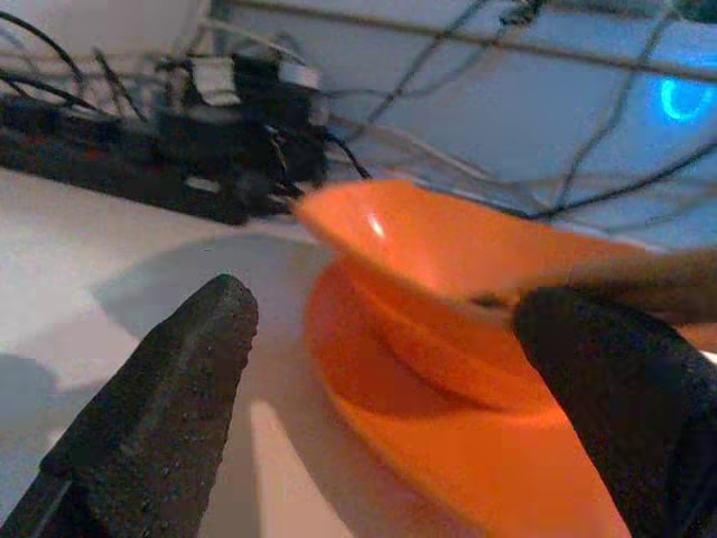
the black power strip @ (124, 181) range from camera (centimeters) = 35.2
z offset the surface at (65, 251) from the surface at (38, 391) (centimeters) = 9.9
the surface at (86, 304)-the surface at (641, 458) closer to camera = surface at (641, 458)
